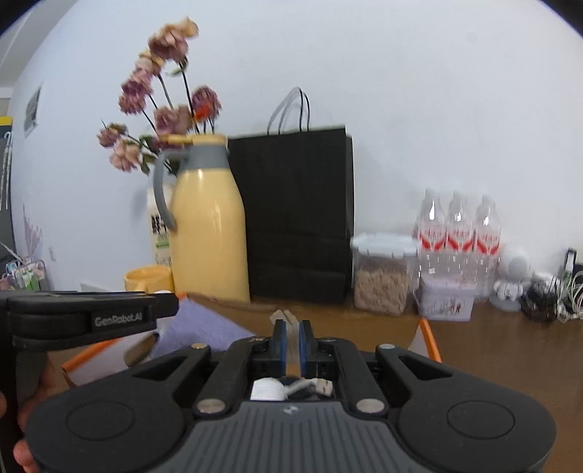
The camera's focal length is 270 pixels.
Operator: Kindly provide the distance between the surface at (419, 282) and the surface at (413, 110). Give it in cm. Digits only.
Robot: 35.9
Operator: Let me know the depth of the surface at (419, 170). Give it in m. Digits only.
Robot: 0.499
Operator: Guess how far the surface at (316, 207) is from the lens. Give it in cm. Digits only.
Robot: 47.9
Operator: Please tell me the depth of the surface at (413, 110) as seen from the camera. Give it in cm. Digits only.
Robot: 46.5
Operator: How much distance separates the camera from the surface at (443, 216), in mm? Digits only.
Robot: 484
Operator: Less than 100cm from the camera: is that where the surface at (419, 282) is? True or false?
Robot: True.
